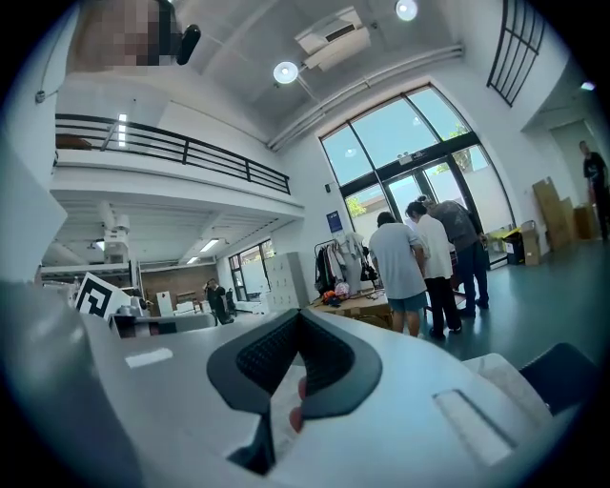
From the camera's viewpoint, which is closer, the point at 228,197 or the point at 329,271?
the point at 228,197

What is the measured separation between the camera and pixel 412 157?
2.265 meters

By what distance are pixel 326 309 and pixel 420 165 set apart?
3.184 meters

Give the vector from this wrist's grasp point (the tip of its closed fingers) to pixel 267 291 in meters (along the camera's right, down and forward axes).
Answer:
(-1.001, 1.425, 3.856)

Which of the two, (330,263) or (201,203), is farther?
(330,263)

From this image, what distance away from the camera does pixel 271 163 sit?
3561 millimetres

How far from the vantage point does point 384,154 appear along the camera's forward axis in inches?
103.22

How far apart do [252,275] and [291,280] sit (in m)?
2.571

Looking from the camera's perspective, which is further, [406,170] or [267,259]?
[267,259]

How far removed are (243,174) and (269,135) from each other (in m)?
1.893

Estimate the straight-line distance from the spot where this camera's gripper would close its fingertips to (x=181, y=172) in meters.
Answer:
2.209

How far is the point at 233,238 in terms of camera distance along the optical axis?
4.671 metres

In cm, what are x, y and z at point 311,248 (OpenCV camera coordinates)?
(21.1, 20.3, 345.5)

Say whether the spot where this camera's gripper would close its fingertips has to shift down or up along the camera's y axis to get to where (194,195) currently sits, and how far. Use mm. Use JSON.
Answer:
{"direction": "up", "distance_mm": 619}

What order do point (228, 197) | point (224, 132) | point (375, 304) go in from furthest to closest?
1. point (224, 132)
2. point (228, 197)
3. point (375, 304)

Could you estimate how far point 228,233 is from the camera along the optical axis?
12.954 ft

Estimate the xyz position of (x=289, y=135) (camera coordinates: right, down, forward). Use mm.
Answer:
(-350, -2791, 3376)

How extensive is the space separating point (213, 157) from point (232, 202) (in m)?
1.098

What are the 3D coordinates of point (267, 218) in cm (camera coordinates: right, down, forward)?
(-93.4, -56.4, 376.4)

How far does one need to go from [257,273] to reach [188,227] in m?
2.907

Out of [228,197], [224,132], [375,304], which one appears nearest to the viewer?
[375,304]

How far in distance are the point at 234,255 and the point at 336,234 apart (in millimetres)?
4569

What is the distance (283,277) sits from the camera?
3428 millimetres

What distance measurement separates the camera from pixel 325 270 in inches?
106.46

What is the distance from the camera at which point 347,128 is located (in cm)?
305.1

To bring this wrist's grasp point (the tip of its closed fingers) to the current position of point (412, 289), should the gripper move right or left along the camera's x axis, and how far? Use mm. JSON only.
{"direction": "right", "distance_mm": 1051}

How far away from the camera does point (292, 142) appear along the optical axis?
12.192 ft
